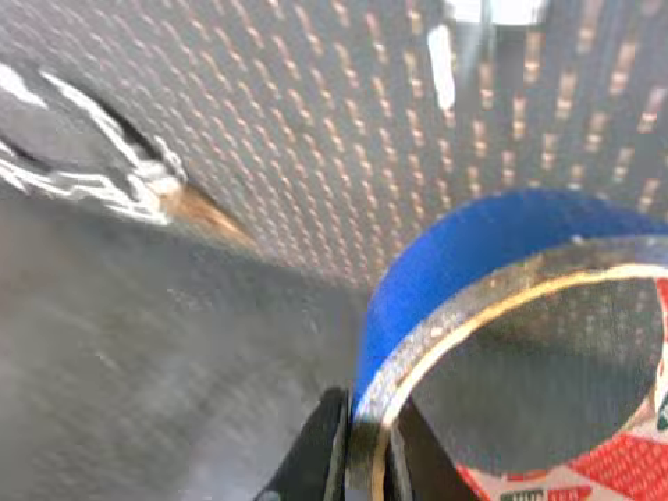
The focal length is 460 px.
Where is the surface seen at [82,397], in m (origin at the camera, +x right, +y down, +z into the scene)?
(-0.167, 0.098, 0.313)

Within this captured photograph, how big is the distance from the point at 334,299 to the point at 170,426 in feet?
0.425

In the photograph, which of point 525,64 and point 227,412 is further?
point 227,412

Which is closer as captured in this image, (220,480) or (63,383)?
(220,480)

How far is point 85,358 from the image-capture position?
1.063 feet

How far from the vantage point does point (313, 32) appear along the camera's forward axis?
0.158 meters

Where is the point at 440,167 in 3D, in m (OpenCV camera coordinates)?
(0.047, -0.036, 0.197)

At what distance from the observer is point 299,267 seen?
0.313 m

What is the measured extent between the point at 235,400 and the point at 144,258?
5.14 inches

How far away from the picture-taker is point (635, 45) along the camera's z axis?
0.390ft

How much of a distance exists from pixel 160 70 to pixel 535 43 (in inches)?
6.35

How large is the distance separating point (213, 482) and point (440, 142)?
0.760 feet

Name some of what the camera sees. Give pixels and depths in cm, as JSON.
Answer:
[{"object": "metal hook", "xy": [440, 63], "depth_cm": 14.9}]

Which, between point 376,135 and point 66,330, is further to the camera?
point 66,330

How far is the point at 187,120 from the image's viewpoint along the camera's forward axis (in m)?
0.242

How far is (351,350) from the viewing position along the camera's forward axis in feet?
0.927

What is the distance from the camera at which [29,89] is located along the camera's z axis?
10.86 inches

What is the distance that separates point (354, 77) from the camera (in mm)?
170
